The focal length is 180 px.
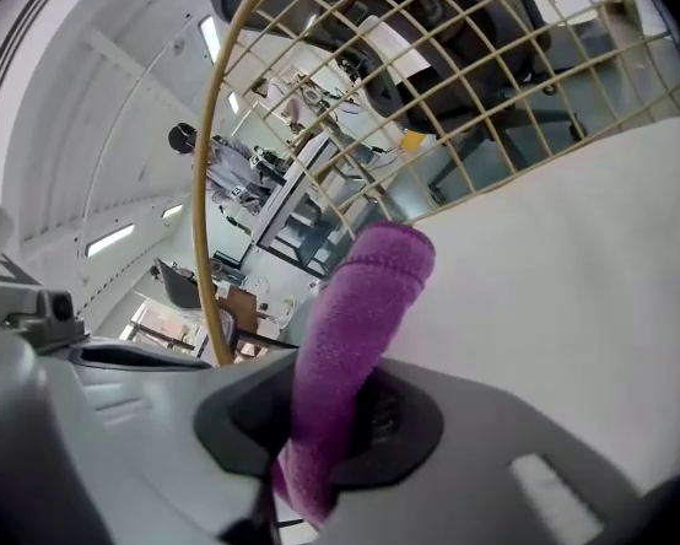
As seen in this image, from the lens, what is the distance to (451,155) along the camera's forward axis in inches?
27.96

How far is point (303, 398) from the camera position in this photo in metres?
0.075

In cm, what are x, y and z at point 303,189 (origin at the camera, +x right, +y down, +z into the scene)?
(-17.5, -40.8, 84.4)

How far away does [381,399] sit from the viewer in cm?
7.3

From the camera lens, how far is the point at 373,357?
72mm

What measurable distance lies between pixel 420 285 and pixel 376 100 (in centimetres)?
61.6

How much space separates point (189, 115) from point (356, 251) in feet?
13.384

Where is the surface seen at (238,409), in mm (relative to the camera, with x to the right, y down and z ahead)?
(-35, 50, 52)

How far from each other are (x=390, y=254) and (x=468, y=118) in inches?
20.85

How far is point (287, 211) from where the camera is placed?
869mm

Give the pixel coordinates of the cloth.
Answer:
(362, 308)

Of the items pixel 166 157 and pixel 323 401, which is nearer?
pixel 323 401

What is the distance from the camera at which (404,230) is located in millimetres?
84

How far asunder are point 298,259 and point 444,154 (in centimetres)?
100.5

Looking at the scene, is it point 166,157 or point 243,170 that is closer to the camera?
point 243,170

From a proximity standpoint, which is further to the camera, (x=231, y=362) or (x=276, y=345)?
(x=276, y=345)

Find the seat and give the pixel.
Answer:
(577,258)

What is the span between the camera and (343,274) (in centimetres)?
8.1

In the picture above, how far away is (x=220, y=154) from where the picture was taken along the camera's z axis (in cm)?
88.5
